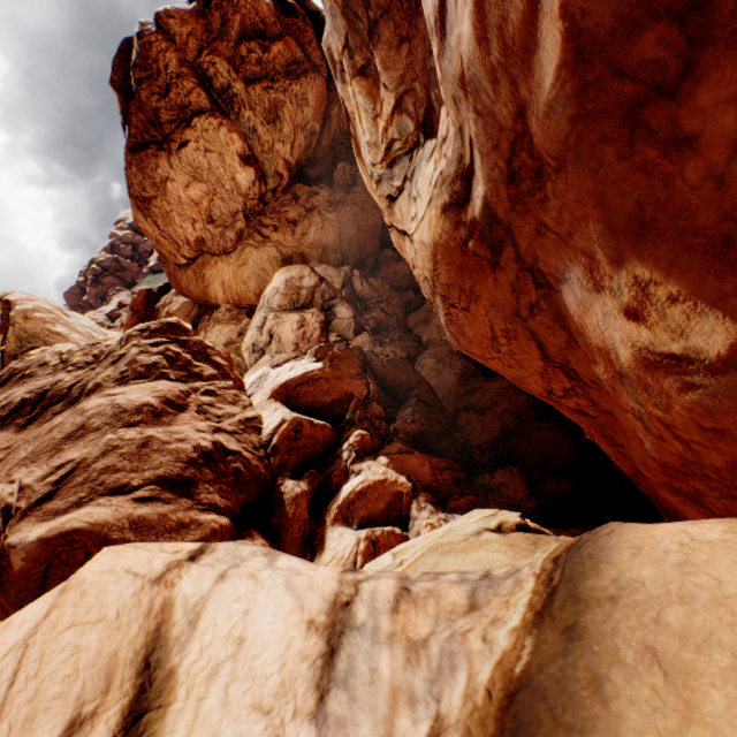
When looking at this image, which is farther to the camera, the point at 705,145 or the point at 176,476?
the point at 176,476

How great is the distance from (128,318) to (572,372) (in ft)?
159

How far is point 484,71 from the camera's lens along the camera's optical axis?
5809mm

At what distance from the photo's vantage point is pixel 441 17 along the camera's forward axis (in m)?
6.59

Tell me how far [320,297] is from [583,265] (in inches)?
1074

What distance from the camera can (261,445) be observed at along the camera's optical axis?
17.2 meters

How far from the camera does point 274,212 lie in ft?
120

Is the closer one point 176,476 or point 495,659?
point 495,659

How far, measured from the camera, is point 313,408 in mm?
19578

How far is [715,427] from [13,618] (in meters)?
8.48

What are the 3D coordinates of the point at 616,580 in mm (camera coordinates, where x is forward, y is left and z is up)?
(2352, -1584, -1356)

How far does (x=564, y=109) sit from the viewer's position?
464 centimetres

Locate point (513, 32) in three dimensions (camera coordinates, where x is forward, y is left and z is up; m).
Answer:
(4.75, -1.86, 4.33)

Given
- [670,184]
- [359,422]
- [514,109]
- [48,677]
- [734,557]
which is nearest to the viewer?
[734,557]

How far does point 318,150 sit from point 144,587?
37.5 m

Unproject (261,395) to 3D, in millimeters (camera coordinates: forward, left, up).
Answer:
(19812, 5727, -1455)

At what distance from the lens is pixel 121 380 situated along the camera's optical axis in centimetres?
1767

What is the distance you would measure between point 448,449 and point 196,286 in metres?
29.9

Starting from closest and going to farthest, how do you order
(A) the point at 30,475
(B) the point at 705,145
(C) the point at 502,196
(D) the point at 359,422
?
1. (B) the point at 705,145
2. (C) the point at 502,196
3. (A) the point at 30,475
4. (D) the point at 359,422

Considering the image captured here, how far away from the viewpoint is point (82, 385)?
706 inches

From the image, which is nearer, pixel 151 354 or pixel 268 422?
pixel 268 422

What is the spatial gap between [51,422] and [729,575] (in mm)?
22022

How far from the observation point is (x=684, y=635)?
1.85 meters
